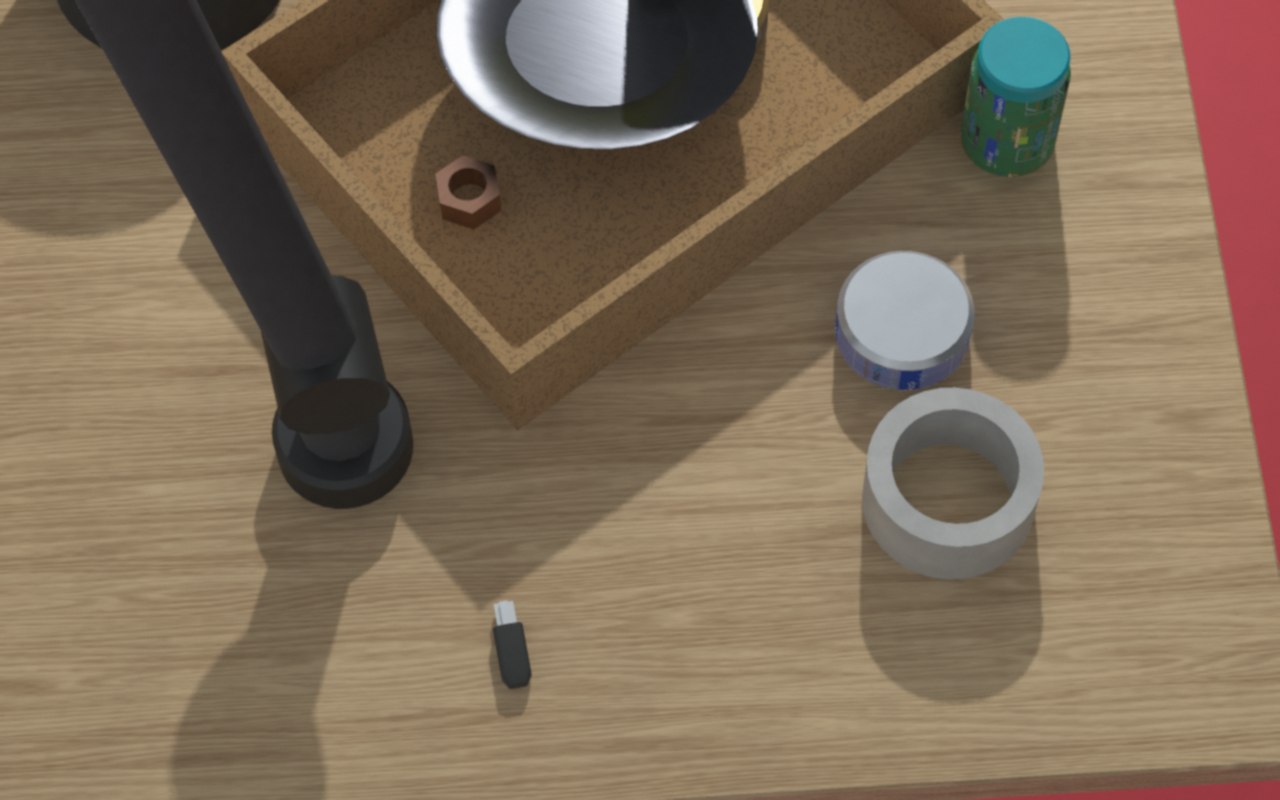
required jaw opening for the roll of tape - 0.10 m
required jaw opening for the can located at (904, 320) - 0.08 m
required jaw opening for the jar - 0.06 m
